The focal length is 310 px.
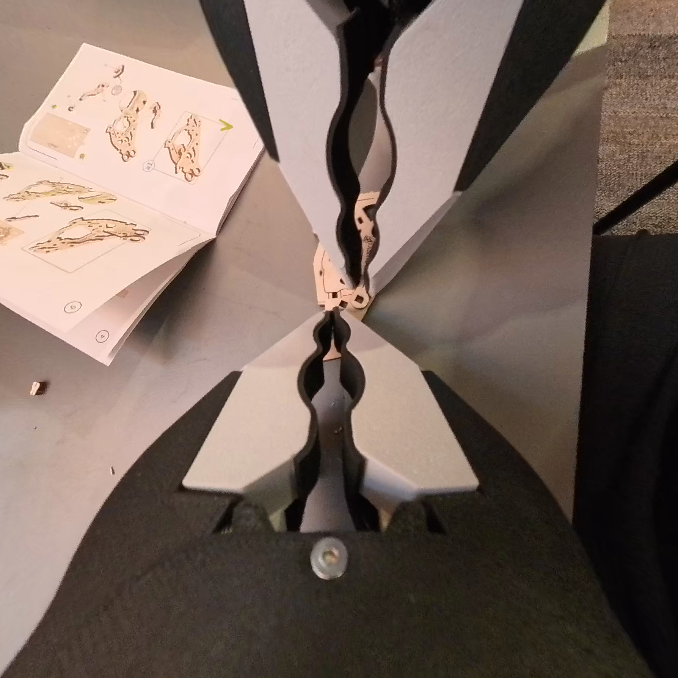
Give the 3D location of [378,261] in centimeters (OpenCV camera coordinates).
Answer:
(1.5, -3.1, 12.2)

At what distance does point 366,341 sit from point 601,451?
117 mm

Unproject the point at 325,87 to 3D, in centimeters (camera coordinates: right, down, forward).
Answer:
(-0.4, -6.8, 8.4)

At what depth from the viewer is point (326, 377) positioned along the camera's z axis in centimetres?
15.3

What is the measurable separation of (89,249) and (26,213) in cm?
5.1

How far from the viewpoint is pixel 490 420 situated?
140mm

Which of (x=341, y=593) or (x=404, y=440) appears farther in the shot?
(x=404, y=440)

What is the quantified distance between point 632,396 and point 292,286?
0.541 feet

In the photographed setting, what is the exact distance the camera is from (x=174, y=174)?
0.598 feet

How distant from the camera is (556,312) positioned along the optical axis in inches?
5.70

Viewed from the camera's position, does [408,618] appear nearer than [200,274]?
Yes

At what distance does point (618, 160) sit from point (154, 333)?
1.169 m

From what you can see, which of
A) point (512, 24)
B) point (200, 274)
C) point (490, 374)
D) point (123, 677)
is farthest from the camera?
point (200, 274)

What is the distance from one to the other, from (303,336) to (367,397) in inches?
1.47

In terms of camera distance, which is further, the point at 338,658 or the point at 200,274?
the point at 200,274

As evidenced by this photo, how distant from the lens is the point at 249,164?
0.178m

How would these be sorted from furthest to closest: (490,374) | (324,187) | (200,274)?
(200,274) → (490,374) → (324,187)

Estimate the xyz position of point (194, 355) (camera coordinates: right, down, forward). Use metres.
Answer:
(-0.079, 0.009, 0.164)

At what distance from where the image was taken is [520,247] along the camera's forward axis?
0.499 ft

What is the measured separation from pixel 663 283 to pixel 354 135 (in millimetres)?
164

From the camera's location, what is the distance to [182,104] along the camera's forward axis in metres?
0.193

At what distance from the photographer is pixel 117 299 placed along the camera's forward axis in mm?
151

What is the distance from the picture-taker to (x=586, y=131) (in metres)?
0.157
